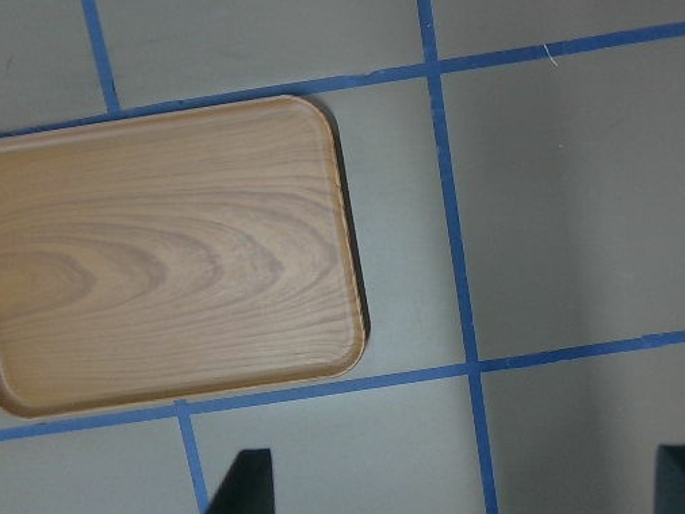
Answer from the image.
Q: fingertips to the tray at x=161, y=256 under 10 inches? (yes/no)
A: No.
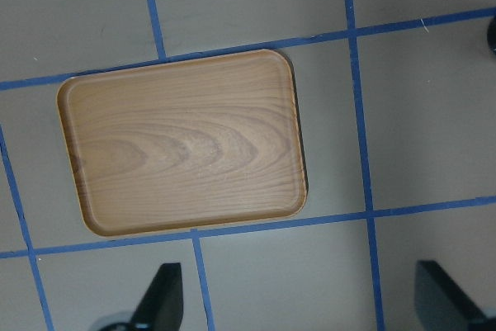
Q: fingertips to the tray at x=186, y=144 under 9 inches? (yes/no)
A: No.
